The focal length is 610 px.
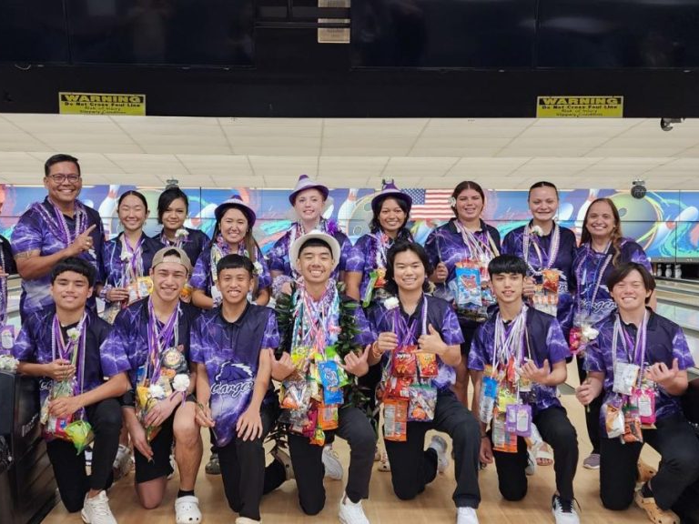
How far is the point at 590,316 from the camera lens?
284 cm

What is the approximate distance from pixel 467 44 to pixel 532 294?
3.64 ft

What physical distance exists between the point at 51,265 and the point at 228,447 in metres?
1.10

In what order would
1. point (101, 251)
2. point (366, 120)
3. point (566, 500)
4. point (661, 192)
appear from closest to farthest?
point (566, 500), point (101, 251), point (366, 120), point (661, 192)

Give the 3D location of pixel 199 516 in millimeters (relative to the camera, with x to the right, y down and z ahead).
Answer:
(-542, 919, 2191)

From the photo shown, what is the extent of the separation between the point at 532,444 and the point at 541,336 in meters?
0.47

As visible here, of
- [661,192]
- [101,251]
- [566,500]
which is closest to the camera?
[566,500]

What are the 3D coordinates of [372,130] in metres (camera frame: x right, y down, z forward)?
(0.21, -1.21, 5.64)

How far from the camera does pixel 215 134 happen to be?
5943mm

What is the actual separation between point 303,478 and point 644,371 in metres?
1.32

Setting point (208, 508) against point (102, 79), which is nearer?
point (208, 508)

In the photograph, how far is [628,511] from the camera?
236 centimetres

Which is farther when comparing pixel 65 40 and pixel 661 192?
pixel 661 192

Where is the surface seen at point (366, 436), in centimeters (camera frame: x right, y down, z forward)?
(6, 64, 224)

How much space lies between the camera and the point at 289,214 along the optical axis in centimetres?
1083

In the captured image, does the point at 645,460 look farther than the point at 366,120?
No

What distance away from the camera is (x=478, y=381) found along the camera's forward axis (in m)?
2.52

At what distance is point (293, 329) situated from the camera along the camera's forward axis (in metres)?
2.35

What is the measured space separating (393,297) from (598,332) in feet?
2.63

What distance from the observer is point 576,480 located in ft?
8.71

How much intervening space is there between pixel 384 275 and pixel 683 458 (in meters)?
1.26

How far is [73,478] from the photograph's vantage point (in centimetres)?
224

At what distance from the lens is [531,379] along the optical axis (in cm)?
234
